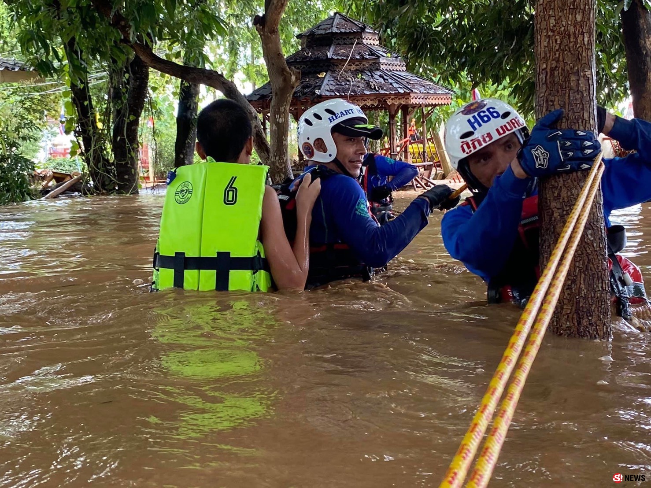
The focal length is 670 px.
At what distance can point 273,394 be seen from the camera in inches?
91.2

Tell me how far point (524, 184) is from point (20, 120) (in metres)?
16.3

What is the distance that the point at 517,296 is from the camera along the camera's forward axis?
3508 mm

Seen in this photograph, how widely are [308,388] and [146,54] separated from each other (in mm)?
8260

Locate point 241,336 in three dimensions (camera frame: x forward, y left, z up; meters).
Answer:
(3.15, 0.40, -0.44)

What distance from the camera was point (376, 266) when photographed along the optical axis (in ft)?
13.7

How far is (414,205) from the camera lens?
404 cm

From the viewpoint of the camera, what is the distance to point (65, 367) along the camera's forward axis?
2.73 m

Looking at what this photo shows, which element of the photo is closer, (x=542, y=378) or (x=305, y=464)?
(x=305, y=464)

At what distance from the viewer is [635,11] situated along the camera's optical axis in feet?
26.7

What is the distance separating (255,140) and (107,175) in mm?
7489

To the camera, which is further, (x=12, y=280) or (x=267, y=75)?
(x=267, y=75)

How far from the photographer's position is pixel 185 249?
3924 millimetres

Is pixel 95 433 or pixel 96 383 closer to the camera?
pixel 95 433

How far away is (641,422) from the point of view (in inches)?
77.8

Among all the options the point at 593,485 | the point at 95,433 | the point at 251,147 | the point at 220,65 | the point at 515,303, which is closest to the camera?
the point at 593,485

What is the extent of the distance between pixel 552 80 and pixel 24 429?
2288mm

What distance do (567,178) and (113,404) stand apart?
188 cm

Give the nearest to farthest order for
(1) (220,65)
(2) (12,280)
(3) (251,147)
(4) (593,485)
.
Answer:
(4) (593,485) < (3) (251,147) < (2) (12,280) < (1) (220,65)

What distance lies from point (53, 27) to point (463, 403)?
6525mm

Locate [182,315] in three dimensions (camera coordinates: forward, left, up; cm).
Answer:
(355, 76, -38)

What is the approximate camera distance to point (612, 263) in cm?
312

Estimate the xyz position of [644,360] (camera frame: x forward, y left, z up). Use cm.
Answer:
(258, -122, -45)
